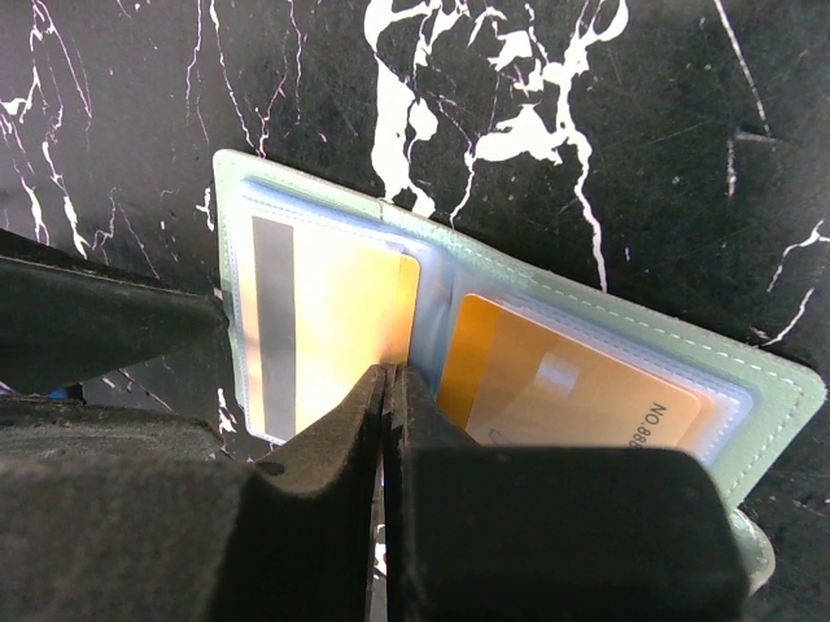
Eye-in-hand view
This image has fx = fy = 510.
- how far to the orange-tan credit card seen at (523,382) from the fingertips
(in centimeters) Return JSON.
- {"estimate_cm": 4}
